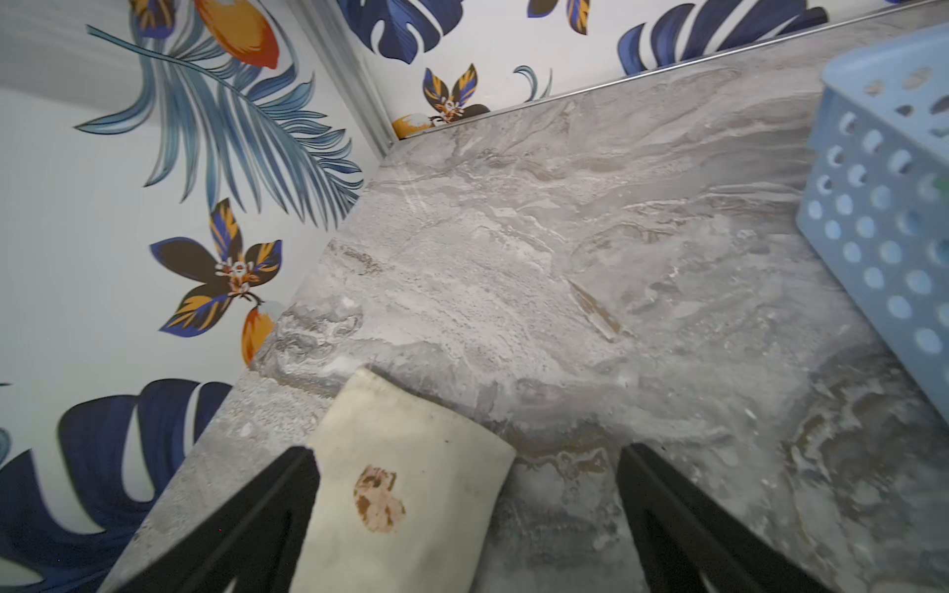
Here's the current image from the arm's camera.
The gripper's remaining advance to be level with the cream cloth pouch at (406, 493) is 4 cm.
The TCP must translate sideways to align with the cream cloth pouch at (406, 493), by 3 cm left.
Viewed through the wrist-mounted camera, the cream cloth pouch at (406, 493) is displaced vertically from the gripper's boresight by 8 cm down.
